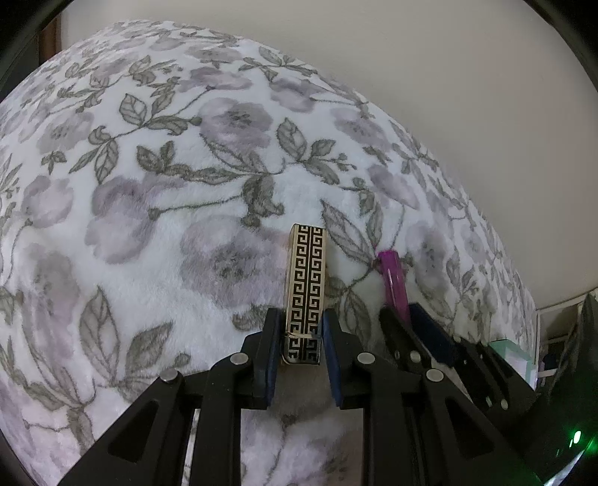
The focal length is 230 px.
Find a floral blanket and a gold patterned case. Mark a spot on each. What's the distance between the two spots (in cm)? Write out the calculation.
Floral blanket: pixel (165, 156), depth ≈ 12.8 cm
Gold patterned case: pixel (302, 343), depth ≈ 11.6 cm
Gap across the image ≈ 14.9 cm
Depth gap = 12.8 - 11.6 = 1.2 cm
Straight-line distance = √(gap across the image² + depth gap²) = √(14.9² + 1.2²) = 14.9 cm
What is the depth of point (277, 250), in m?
0.139
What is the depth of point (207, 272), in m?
0.119
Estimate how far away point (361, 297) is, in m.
0.152
